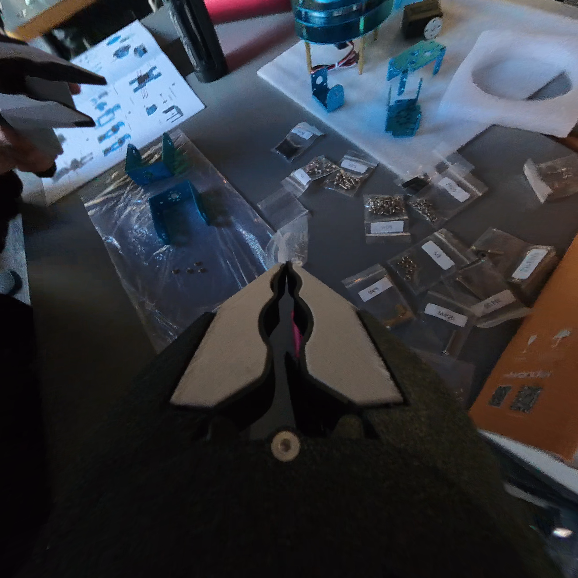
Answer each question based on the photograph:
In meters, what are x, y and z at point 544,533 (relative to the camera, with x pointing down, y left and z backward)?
(0.132, -0.138, -0.132)

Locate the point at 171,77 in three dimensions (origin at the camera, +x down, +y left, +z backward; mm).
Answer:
(-366, 205, -426)

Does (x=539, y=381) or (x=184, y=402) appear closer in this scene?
(x=184, y=402)

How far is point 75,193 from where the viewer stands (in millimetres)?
372

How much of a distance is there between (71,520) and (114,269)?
0.317 m

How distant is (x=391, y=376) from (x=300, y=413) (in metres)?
0.150

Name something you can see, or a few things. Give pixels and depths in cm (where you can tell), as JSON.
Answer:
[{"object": "nuts", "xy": [189, 269], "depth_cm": 27.6}, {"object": "instruction sheet", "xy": [139, 86], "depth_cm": 43.4}, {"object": "orange box", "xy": [534, 361], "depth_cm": 14.3}, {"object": "small clear plastic bag", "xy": [289, 241]}]

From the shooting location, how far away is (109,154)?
1.277 ft

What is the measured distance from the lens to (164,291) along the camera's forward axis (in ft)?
0.894

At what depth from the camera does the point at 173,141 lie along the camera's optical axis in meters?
0.366

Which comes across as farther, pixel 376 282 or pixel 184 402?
pixel 376 282

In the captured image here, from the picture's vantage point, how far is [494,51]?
0.273 m

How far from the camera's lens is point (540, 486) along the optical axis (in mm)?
149

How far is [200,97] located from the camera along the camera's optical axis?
39.3 cm

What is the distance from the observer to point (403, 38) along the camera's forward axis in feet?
1.092

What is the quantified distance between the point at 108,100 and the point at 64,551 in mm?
619

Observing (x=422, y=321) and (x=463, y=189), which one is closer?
(x=422, y=321)

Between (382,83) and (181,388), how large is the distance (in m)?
0.405
